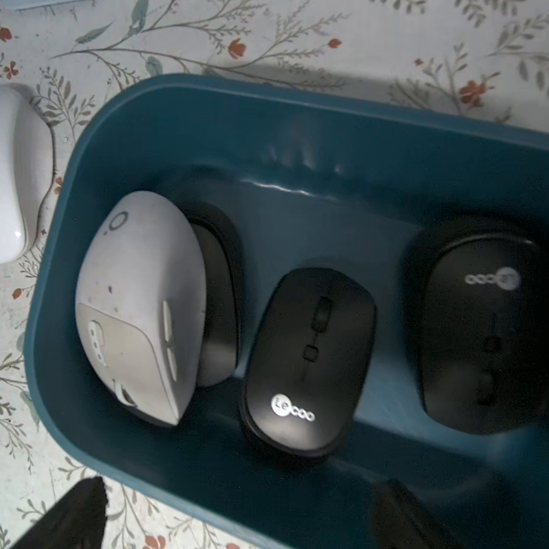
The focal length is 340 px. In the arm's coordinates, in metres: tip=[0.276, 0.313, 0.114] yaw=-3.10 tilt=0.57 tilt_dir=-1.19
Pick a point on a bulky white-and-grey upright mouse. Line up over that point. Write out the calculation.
Bulky white-and-grey upright mouse: at (138, 309)
Spot straight below the gripper: (275, 426)
Gap right in the picture: about -0.050 m
Gap up in the picture: about 0.049 m
Picture right, in the arm's axes = (cos(yaw), sin(yaw)) = (cos(-3.10), sin(-3.10)) = (-0.999, -0.042)
Picture up, in the arm's axes = (-sin(yaw), cos(yaw)) = (0.042, -0.999)
Move = gap right * picture right + gap up * picture up = -0.050 * (-0.999, -0.042) + 0.049 * (0.042, -0.999) = (0.052, -0.047) m
Goal = tip + move = (0.276, 0.313) + (0.052, -0.047) = (0.328, 0.266) m
Distance to move = sqrt(0.052^2 + (-0.047)^2) = 0.070 m
Already lined up (within 0.02 m)? 0.070 >= 0.02, so no
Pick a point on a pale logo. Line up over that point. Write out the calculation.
Pale logo: at (282, 407)
Spot straight below the gripper: (275, 426)
Gap right in the picture: about 0.002 m
Gap up in the picture: about 0.008 m
Picture right, in the arm's axes = (cos(yaw), sin(yaw)) = (cos(-3.10), sin(-3.10)) = (-0.999, -0.042)
Picture up, in the arm's axes = (-sin(yaw), cos(yaw)) = (0.042, -0.999)
Move = gap right * picture right + gap up * picture up = 0.002 * (-0.999, -0.042) + 0.008 * (0.042, -0.999) = (-0.002, -0.008) m
Goal = tip + move = (0.276, 0.313) + (-0.002, -0.008) = (0.274, 0.305) m
Distance to move = sqrt((-0.002)^2 + (-0.008)^2) = 0.008 m
Already lined up (within 0.02 m)? 0.008 < 0.02, so yes
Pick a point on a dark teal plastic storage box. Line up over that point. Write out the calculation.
Dark teal plastic storage box: at (296, 101)
Spot straight below the gripper: (275, 426)
Gap right in the picture: about 0.012 m
Gap up in the picture: about 0.126 m
Picture right, in the arm's axes = (cos(yaw), sin(yaw)) = (cos(-3.10), sin(-3.10)) = (-0.999, -0.042)
Picture up, in the arm's axes = (-sin(yaw), cos(yaw)) = (0.042, -0.999)
Move = gap right * picture right + gap up * picture up = 0.012 * (-0.999, -0.042) + 0.126 * (0.042, -0.999) = (-0.007, -0.126) m
Goal = tip + move = (0.276, 0.313) + (-0.007, -0.126) = (0.269, 0.187) m
Distance to move = sqrt((-0.007)^2 + (-0.126)^2) = 0.126 m
Already lined up (within 0.02 m)? 0.126 >= 0.02, so no
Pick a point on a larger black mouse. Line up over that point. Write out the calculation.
Larger black mouse: at (483, 325)
Spot straight below the gripper: (275, 426)
Gap right in the picture: about 0.090 m
Gap up in the picture: about 0.045 m
Picture right, in the arm's axes = (cos(yaw), sin(yaw)) = (cos(-3.10), sin(-3.10)) = (-0.999, -0.042)
Picture up, in the arm's axes = (-sin(yaw), cos(yaw)) = (0.042, -0.999)
Move = gap right * picture right + gap up * picture up = 0.090 * (-0.999, -0.042) + 0.045 * (0.042, -0.999) = (-0.088, -0.049) m
Goal = tip + move = (0.276, 0.313) + (-0.088, -0.049) = (0.188, 0.264) m
Distance to move = sqrt((-0.088)^2 + (-0.049)^2) = 0.101 m
Already lined up (within 0.02 m)? 0.101 >= 0.02, so no
